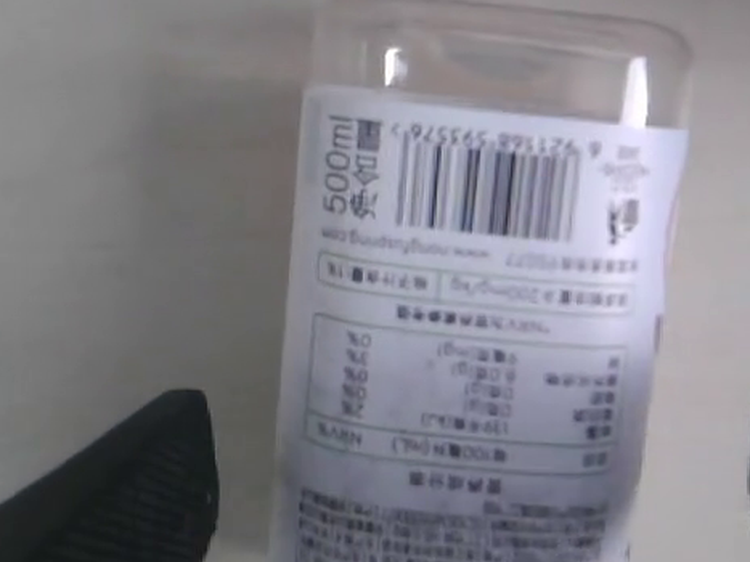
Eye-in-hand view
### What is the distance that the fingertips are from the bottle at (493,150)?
~45 mm

